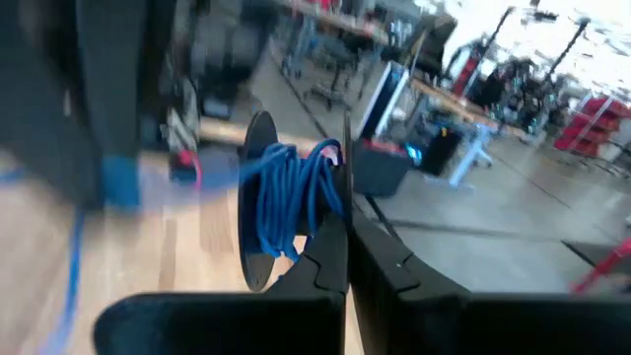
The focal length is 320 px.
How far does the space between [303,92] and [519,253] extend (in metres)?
2.94

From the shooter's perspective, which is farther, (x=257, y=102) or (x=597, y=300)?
(x=257, y=102)

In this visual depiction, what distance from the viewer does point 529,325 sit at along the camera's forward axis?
34 millimetres

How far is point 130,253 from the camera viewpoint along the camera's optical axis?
0.36m

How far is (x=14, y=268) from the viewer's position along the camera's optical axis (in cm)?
30.5

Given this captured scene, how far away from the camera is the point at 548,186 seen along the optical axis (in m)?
4.31

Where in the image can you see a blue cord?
(295,192)

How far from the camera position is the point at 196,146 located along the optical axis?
588mm

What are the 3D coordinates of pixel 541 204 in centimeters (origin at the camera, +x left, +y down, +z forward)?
(-263.9, 35.2, 363.7)

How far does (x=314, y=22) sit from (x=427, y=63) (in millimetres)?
1772

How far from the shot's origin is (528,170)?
467.7 centimetres

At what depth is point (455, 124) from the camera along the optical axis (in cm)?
314.1

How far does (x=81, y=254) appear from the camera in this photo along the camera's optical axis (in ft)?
1.12

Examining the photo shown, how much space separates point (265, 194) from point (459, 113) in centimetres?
295.1

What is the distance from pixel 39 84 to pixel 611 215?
18.424 feet

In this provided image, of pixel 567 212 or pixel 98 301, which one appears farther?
pixel 567 212

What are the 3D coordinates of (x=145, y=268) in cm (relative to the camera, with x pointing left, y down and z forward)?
(19.1, 10.7, 35.5)
